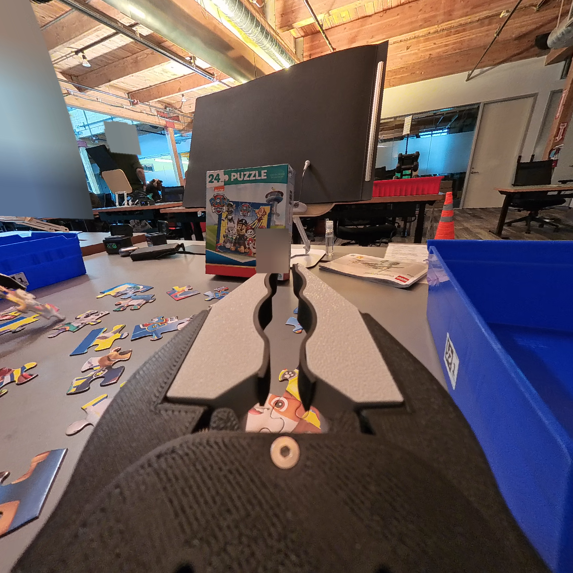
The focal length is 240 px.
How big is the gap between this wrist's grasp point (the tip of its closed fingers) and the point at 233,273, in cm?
35.9

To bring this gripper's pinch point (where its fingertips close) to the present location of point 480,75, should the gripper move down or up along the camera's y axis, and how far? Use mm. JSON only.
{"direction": "up", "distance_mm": 4349}

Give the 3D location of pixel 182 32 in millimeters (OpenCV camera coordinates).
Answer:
(-1230, -2999, 2834)

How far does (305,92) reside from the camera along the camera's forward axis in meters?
0.487

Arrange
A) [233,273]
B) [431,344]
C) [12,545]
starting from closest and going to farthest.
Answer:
[12,545], [431,344], [233,273]

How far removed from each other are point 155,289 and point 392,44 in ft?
22.593

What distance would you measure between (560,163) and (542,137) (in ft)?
3.369

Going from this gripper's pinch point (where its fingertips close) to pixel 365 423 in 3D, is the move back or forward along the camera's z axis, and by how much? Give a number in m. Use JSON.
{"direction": "back", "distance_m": 0.092}

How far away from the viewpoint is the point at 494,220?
14.874 ft

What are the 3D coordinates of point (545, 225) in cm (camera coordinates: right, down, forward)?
(415.5, -98.1, 386.3)

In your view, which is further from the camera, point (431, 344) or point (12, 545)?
point (431, 344)

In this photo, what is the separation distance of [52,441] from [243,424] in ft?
0.505

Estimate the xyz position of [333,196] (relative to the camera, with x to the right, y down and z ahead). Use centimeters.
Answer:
(9.0, -17.3, 46.2)

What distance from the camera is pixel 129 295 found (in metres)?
0.466

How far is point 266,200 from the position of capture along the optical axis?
45.3 centimetres

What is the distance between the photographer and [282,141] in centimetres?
50.7

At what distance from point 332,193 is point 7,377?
0.521 meters

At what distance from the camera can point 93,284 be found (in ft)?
1.757

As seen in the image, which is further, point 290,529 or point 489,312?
point 489,312

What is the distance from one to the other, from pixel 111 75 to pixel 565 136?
8.606 metres

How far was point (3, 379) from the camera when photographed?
26.2 centimetres

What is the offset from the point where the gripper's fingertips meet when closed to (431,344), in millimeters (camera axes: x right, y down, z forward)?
(165, 80, 120)

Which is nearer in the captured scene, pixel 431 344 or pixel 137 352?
pixel 431 344

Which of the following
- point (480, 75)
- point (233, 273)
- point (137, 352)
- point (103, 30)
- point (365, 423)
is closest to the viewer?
point (365, 423)

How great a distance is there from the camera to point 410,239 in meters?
3.589

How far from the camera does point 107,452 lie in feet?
0.174

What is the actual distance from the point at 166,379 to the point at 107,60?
7240mm
